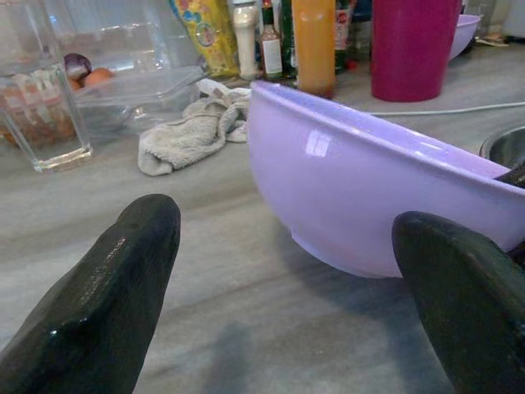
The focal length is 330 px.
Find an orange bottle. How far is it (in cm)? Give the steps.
Location: (314, 16)
Edge pixels: (295, 48), (334, 48)
Size in pixels = 334 − 295 = 39 px
Actual size ≈ 4.9 cm
Depth = focal length × actual size ÷ size in pixels = 330 × 4.9 ÷ 39 = 41.5 cm
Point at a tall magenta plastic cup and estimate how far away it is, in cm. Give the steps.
Location: (399, 20)
Edge pixels: (372, 50), (449, 50)
Size in pixels = 449 − 372 = 77 px
Actual size ≈ 8.6 cm
Depth = focal length × actual size ÷ size in pixels = 330 × 8.6 ÷ 77 = 36.9 cm
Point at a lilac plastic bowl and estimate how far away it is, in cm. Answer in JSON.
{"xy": [338, 170], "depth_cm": 10.7}
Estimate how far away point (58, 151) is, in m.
0.334
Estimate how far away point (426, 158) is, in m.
0.093
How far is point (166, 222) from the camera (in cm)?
8.5
